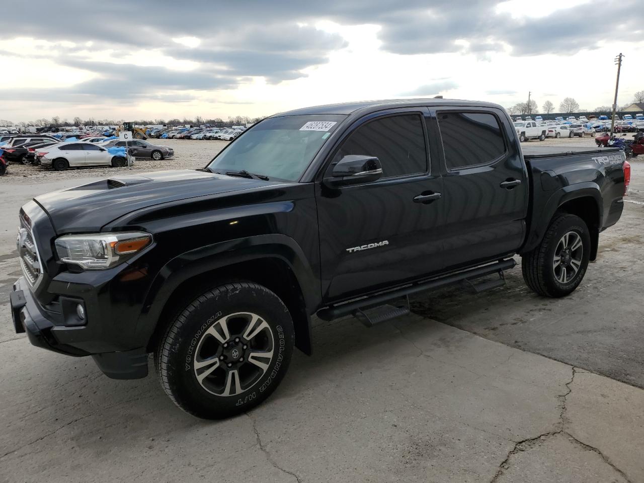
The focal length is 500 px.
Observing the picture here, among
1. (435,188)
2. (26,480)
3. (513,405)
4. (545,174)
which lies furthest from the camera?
(545,174)

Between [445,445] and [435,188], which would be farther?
[435,188]

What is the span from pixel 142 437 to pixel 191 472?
0.50 metres

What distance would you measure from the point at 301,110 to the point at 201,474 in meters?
2.90

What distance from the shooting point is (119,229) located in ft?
8.69

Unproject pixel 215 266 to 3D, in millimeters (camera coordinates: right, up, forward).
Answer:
(-614, -146, 2893)

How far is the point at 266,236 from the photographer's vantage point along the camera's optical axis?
3.04 metres

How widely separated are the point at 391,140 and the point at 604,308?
2802 mm

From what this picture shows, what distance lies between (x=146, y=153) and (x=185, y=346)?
99.4 feet

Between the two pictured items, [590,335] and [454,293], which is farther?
[454,293]

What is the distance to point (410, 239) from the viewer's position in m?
3.80

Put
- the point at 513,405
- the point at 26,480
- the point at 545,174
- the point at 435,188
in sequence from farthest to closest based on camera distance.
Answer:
the point at 545,174, the point at 435,188, the point at 513,405, the point at 26,480

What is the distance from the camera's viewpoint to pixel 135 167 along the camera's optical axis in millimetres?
25859

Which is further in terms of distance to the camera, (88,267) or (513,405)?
(513,405)

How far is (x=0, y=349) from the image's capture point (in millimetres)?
4137

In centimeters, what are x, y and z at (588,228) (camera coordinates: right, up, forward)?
(283, 14, 535)

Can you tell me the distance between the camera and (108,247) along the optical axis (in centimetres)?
262

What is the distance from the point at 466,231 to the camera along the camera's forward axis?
4.18m

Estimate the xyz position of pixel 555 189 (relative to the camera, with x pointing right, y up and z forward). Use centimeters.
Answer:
(223, 49, 480)

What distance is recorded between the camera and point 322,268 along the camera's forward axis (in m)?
3.36

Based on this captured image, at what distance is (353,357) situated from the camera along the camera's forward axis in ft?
13.0

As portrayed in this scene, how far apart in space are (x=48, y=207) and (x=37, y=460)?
1425mm

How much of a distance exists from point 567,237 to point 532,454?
2.91 metres
